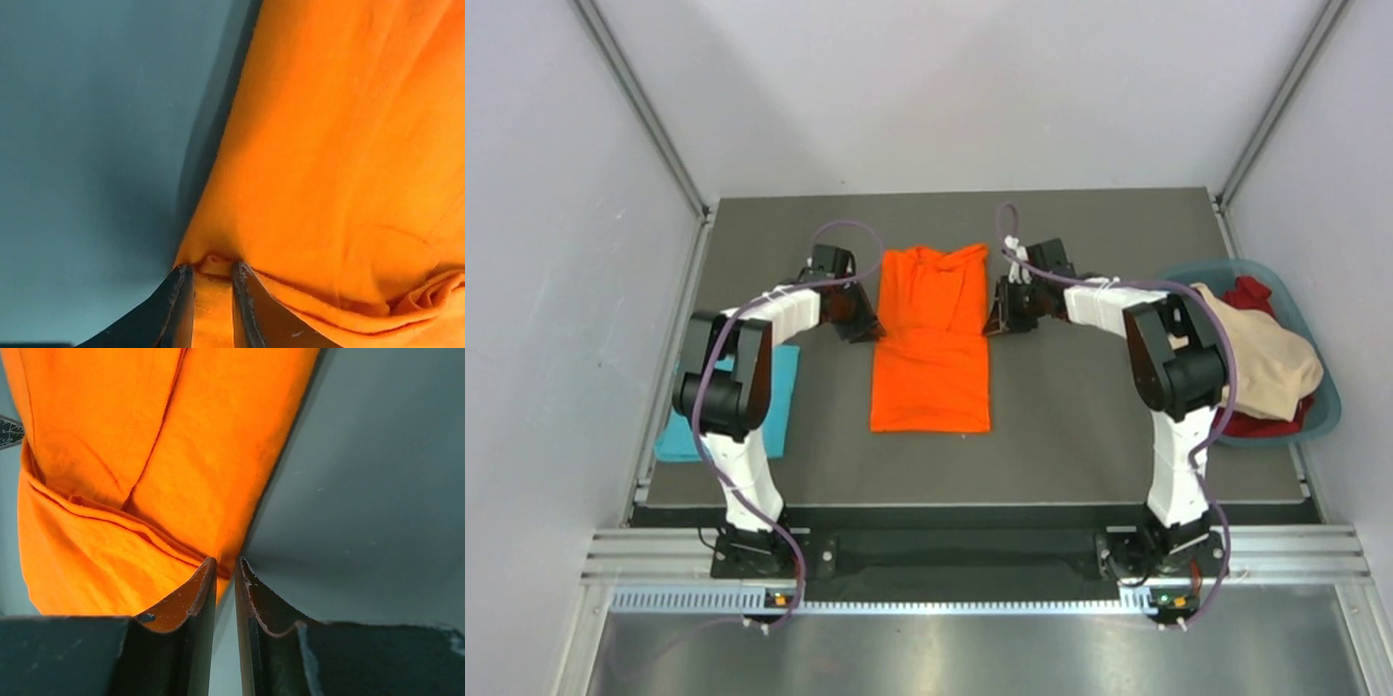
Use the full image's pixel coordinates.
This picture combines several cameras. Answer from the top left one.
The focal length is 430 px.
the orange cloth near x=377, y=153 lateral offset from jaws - 2 in right
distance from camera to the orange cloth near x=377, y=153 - 6 in
